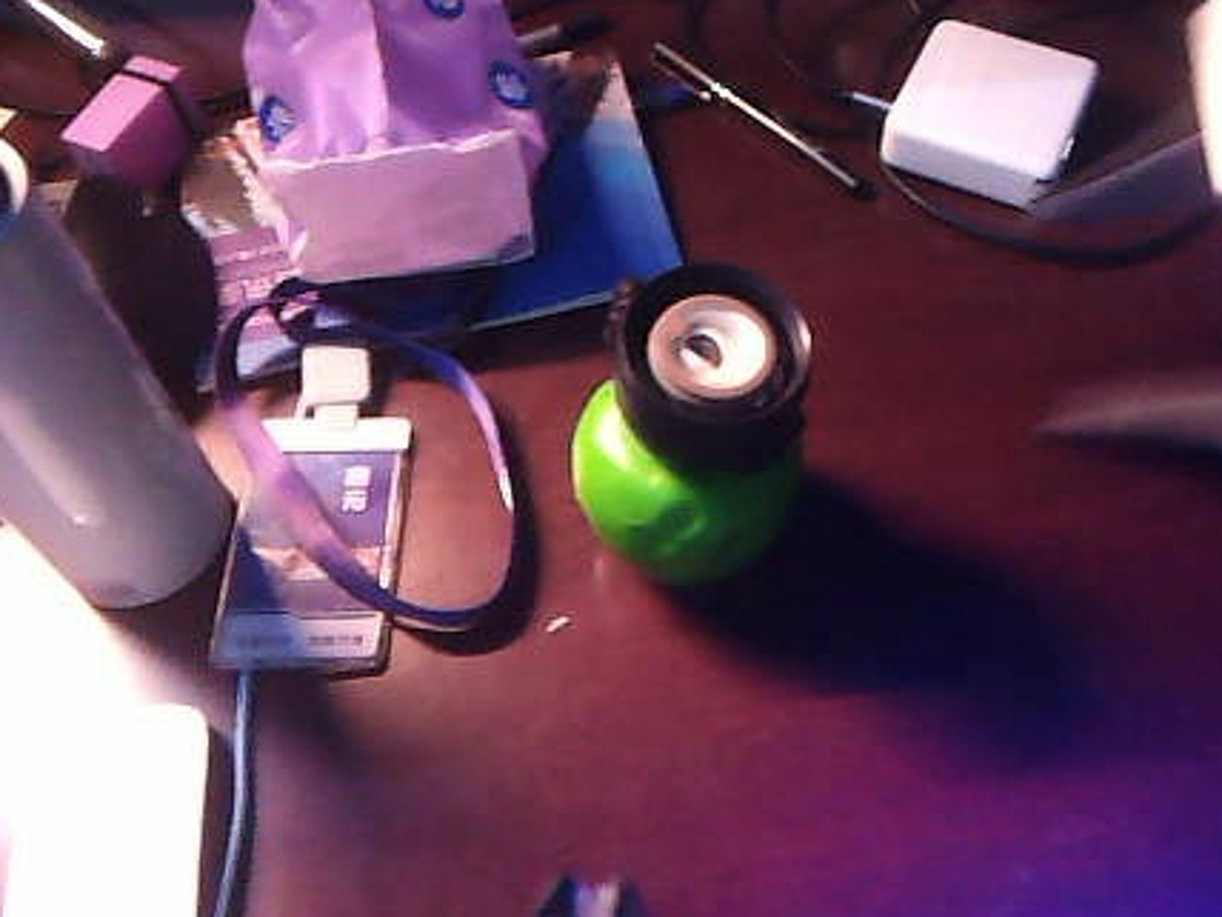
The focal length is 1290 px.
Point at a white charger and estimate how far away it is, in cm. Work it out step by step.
Position in the image: (983, 121)
Edges: (902, 84), (1070, 138)
Apparent size = √((1070 - 902)² + (138 - 84)²) = 176 px
Real size ≈ 7.9 cm
Depth = focal length · real size / apparent size = 1290 · 7.9 / 176 = 57.9 cm
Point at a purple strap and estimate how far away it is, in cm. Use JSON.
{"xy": [298, 507], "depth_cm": 49.3}
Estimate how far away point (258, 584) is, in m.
0.478
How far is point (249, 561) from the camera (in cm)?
48.4
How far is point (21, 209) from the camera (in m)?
0.351
